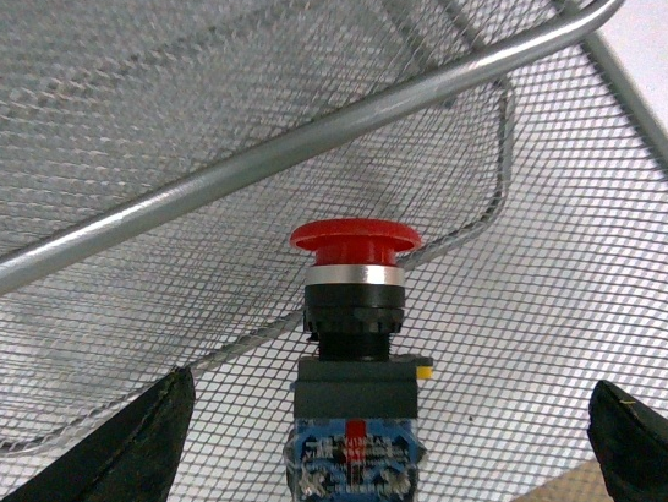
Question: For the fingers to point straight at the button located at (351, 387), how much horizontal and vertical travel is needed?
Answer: 0.006 metres to the left and 0.016 metres down.

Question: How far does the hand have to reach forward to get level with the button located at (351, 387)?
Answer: Estimated 0.014 metres.

